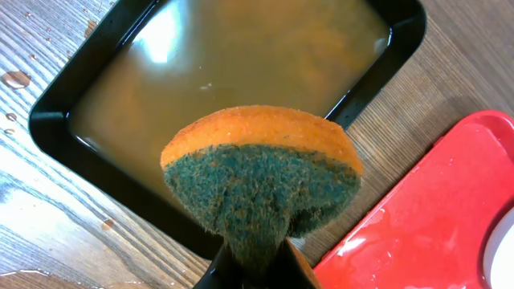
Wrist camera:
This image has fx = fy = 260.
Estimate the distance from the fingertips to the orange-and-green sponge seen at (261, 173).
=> 3.8cm.
